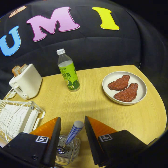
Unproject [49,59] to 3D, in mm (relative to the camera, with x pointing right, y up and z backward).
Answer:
(-257, 220, -517)

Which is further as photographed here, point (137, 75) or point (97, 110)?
point (137, 75)

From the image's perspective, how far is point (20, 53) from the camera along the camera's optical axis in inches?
16.80

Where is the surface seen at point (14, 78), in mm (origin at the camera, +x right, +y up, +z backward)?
(-358, 38, -274)

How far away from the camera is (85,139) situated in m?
0.17

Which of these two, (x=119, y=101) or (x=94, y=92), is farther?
(x=94, y=92)

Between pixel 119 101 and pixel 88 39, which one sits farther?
pixel 88 39

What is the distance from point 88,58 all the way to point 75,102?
1.308ft

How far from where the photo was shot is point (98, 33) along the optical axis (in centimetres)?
41.9

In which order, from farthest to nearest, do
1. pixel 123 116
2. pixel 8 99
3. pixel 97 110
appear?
pixel 8 99
pixel 97 110
pixel 123 116

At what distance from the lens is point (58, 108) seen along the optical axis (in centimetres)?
28.1

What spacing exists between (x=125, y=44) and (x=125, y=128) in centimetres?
64.1

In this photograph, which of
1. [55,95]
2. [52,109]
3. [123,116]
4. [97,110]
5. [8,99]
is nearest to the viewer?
[123,116]

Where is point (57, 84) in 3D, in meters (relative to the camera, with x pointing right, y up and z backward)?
(-0.148, -0.002, -0.416)

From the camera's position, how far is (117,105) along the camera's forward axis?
240mm

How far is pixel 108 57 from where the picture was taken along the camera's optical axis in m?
0.55

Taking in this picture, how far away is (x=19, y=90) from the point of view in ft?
0.95

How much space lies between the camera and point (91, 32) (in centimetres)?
41.1

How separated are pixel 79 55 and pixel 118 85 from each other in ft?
1.24

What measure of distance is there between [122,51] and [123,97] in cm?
48.9

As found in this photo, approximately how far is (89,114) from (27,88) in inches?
12.87

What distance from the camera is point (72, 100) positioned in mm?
304

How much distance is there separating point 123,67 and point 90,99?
0.34m
